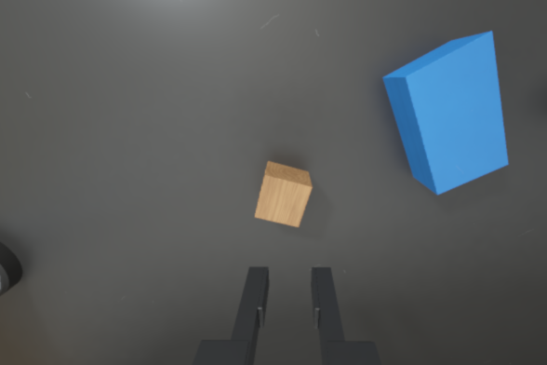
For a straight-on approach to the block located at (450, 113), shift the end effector 12.0 cm right and 7.7 cm up.
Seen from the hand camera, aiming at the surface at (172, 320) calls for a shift down.
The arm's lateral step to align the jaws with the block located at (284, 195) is 0.7 cm left.
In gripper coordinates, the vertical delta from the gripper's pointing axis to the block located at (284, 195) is 0.9 cm up.
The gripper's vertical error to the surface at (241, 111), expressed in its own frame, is 7.5 cm up.
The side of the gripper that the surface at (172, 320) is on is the left.
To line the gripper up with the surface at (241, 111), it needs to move 4.7 cm left.
